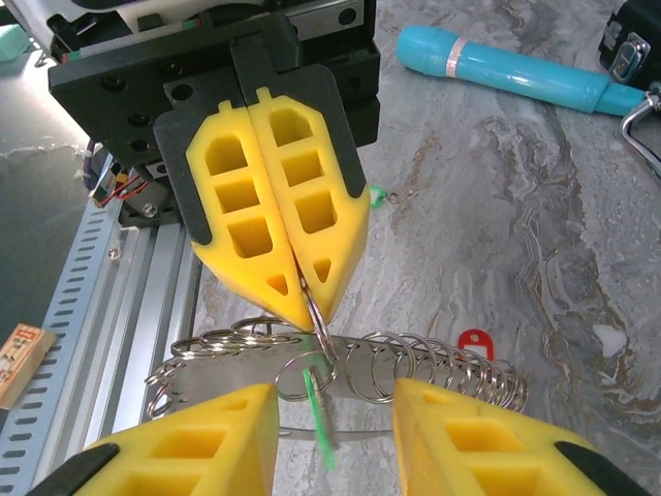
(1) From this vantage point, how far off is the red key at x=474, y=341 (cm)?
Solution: 27.2 cm
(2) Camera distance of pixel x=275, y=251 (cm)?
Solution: 10.9 cm
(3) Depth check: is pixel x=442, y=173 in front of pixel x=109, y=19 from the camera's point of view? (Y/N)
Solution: N
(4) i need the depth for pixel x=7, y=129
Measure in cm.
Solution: 52.3 cm
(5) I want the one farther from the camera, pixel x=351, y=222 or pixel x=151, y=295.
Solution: pixel x=151, y=295
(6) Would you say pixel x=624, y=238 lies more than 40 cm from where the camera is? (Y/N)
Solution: N
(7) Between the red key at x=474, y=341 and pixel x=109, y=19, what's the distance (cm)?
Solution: 26.0 cm
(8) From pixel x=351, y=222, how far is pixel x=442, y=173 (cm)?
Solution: 27.1 cm
